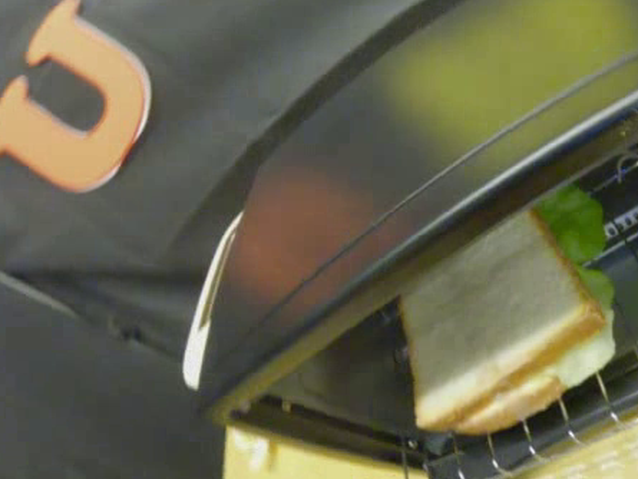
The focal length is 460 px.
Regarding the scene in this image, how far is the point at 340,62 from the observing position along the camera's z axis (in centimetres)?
53.0

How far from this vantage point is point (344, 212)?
173mm

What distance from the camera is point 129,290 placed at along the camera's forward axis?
75.7 cm

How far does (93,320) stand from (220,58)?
568mm

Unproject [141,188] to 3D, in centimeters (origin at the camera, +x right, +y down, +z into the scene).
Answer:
(-27.2, -9.6, 65.2)

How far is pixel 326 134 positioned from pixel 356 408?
0.580 feet

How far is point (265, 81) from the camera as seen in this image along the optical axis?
1.822 feet

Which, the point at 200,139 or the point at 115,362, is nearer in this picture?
the point at 200,139

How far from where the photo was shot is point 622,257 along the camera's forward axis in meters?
0.236

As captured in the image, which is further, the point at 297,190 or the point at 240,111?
the point at 240,111

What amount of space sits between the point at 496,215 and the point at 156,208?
2.055 ft

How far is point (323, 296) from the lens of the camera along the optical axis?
0.147m

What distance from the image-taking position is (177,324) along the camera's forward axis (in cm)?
79.1

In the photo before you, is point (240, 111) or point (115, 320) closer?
point (240, 111)

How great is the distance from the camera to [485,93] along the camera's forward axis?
0.149 meters

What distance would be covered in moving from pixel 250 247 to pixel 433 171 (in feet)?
0.427

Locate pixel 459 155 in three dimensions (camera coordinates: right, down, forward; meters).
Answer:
(0.041, -0.030, 0.134)

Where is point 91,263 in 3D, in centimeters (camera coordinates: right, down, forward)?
(-40.6, 2.2, 73.0)

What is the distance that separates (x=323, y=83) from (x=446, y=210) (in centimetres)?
47.7

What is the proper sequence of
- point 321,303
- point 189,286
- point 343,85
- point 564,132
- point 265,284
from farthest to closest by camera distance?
point 189,286
point 343,85
point 265,284
point 321,303
point 564,132

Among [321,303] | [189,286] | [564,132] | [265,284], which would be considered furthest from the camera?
[189,286]

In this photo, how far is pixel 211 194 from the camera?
0.646 meters

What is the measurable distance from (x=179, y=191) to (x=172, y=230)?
7.3 cm
